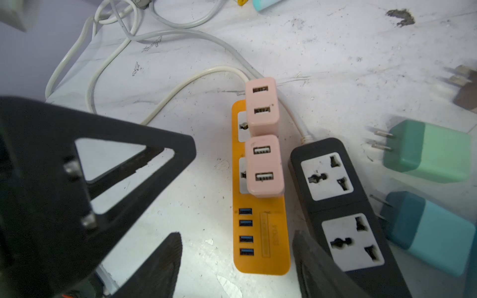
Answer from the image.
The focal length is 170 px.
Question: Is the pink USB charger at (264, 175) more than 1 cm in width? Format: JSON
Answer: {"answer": true}

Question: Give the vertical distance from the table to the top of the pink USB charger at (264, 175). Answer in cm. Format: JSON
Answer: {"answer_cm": 7.7}

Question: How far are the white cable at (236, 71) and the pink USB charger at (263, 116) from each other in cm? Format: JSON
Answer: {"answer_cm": 12.9}

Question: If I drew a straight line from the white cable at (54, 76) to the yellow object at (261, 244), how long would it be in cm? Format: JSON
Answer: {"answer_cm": 51.4}

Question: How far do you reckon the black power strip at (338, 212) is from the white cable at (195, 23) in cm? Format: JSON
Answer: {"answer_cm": 32.9}

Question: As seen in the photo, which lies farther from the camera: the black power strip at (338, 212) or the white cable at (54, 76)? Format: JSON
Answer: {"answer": "white cable"}

